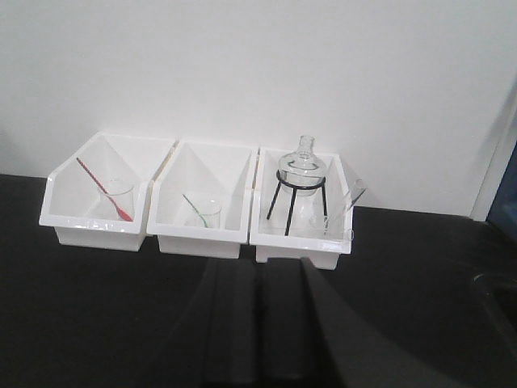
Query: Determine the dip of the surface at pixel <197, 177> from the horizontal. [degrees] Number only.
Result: 79
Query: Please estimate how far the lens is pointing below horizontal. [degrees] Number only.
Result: 30
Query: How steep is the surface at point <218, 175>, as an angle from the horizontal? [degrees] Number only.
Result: 87
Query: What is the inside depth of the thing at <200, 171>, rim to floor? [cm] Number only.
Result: 11
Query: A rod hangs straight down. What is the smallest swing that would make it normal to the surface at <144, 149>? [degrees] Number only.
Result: 84
